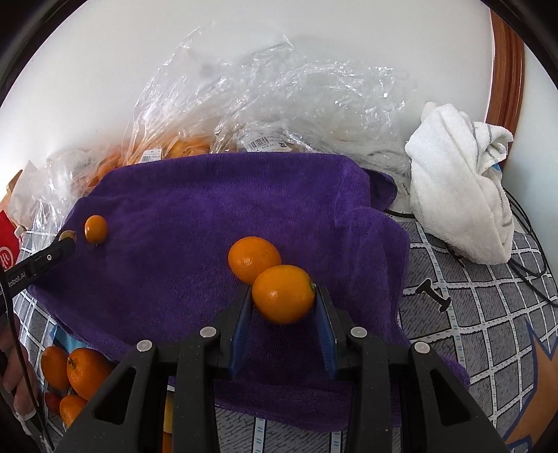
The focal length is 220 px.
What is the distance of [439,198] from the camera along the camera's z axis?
14.8cm

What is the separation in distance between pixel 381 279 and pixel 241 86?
0.300m

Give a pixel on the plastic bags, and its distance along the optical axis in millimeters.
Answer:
(279, 98), 245 millimeters

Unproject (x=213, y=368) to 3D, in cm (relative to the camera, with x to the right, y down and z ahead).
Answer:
(-2.4, 4.5, 6.2)

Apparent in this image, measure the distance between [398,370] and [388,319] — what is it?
3.5cm

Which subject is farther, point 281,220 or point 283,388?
point 281,220

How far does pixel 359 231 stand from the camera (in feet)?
0.442

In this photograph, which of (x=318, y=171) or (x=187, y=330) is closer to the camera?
(x=187, y=330)

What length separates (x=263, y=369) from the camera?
10.6 cm

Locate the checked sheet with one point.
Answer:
(488, 331)

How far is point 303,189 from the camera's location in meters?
0.207

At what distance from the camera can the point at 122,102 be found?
26.9 cm

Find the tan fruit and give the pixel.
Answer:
[67, 235]

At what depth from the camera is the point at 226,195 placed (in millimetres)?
215

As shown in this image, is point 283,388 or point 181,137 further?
point 181,137

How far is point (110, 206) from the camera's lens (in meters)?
0.205

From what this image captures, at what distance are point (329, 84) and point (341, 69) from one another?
0.027m

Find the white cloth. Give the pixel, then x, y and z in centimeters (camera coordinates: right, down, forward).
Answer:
[460, 195], at (14.4, -3.4, 12.8)

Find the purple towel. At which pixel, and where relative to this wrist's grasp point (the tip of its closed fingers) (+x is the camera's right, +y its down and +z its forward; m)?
(209, 209), offset (-0.073, -0.064, 0.072)

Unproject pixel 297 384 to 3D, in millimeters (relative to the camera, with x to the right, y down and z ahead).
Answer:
(8, 82, 99)

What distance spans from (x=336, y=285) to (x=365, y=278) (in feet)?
0.099

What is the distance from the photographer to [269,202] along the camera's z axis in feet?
0.667

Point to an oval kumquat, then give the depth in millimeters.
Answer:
(283, 294), 102 millimeters
